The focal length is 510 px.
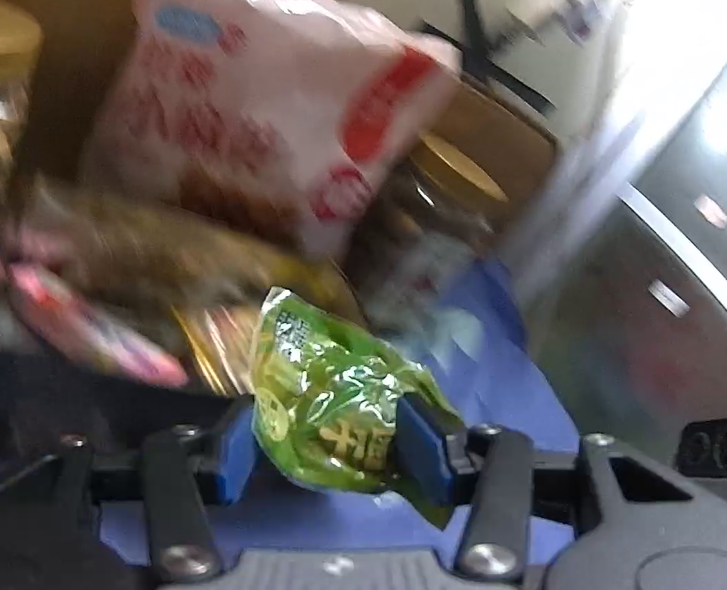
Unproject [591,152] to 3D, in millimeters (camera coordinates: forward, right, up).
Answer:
(600, 296, 182)

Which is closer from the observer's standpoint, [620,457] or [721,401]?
[620,457]

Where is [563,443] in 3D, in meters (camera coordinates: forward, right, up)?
(0.489, 0.208, -0.153)

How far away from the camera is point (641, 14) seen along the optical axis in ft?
1.602

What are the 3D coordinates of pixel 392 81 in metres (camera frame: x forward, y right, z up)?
(0.329, 0.021, 0.145)

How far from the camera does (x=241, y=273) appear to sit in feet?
0.906

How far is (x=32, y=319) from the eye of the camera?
0.164 metres

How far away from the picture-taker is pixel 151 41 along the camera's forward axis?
23.8cm

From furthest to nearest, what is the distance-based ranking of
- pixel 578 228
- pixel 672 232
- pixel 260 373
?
pixel 578 228
pixel 672 232
pixel 260 373

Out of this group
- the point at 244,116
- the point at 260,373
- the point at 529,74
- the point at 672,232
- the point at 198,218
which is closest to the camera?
the point at 260,373

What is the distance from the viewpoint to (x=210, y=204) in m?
0.301

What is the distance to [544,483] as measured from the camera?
0.091 metres

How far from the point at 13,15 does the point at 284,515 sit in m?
0.312

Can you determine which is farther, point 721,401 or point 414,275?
point 721,401

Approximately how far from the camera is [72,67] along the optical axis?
0.257m

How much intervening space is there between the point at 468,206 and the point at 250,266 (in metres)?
0.195

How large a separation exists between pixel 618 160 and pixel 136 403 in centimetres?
60.7

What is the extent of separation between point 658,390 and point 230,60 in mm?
569

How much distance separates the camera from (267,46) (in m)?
0.260

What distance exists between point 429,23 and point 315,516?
14.70 inches

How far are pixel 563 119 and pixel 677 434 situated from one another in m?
0.403

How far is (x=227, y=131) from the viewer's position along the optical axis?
0.912 feet

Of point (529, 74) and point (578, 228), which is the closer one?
point (529, 74)
